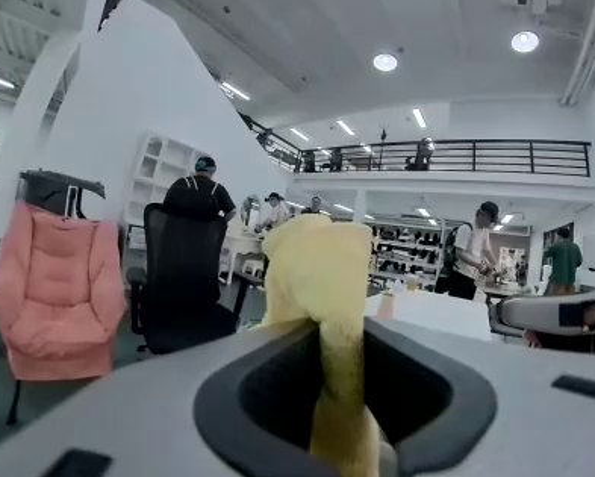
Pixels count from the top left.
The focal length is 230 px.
please estimate depth for the point at (144, 146)
Report lengths in centimeters. Digits only. 257
How far away does the point at (330, 58) sit from the point where this was shot? Report lengths in centimeters. Digits only. 536
the depth at the point at (474, 28)? Report lengths in centimeters. Digits only. 286
Report the depth value at the point at (252, 223). Report lengths in centimeters. Digits only. 429
